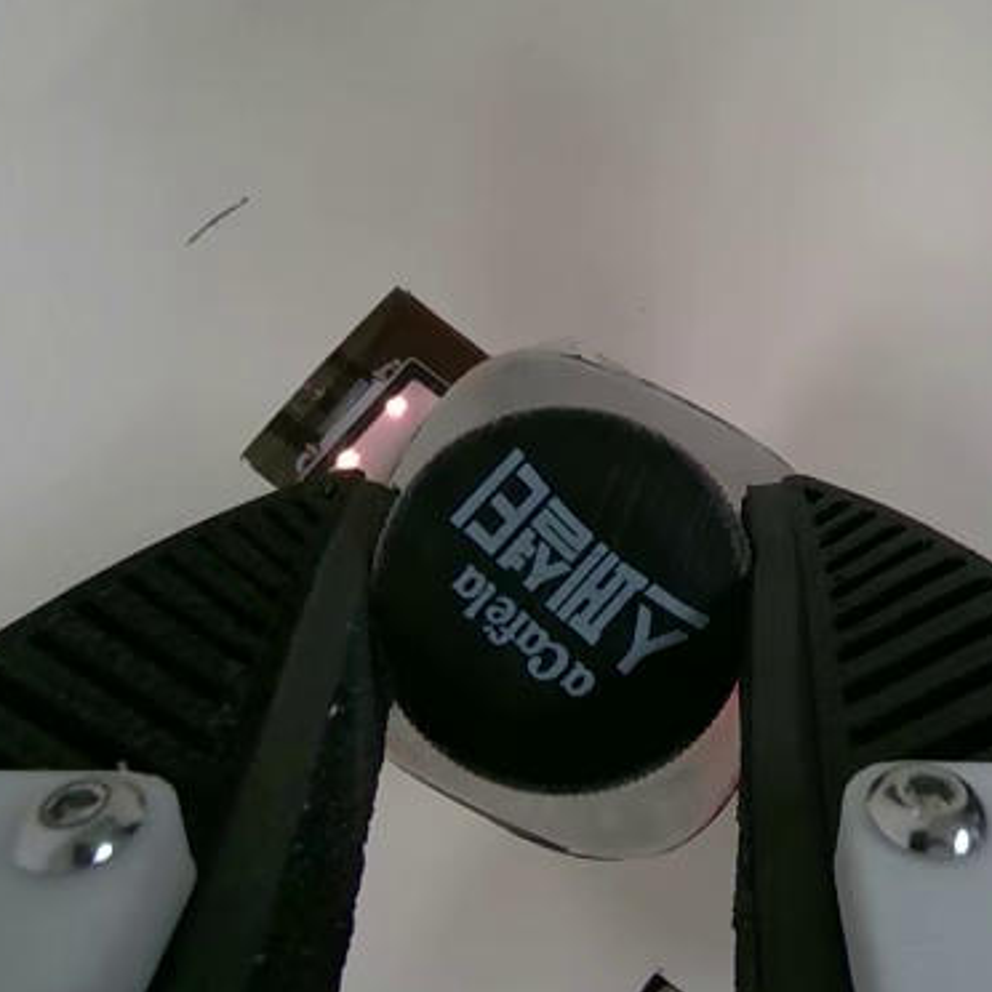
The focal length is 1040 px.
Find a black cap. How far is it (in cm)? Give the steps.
Position in the image: (558, 574)
Edge pixels: (543, 787), (573, 410)
Span in pixels = sqrt((573 - 543)**2 + (787 - 410)**2) = 378 px
Actual span ~ 3.9 cm
Depth = focal length * actual span / span in pixels = 1040 * 3.9 / 378 = 10.7 cm
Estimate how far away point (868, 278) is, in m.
0.349
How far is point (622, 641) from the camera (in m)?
0.105
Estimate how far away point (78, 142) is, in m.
0.327
